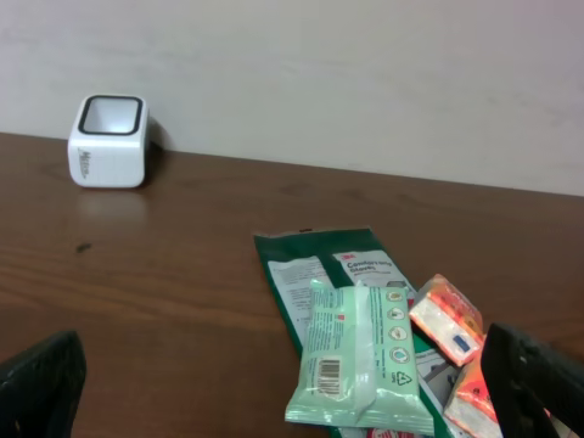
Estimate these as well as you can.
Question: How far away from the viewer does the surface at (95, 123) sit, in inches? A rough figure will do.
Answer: 19in

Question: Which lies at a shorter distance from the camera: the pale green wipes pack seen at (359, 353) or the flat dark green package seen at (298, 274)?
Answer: the pale green wipes pack

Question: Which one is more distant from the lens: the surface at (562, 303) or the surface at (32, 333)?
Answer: the surface at (562, 303)

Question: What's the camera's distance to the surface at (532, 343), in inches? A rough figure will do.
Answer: 3in

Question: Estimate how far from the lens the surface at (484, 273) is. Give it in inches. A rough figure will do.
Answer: 17in

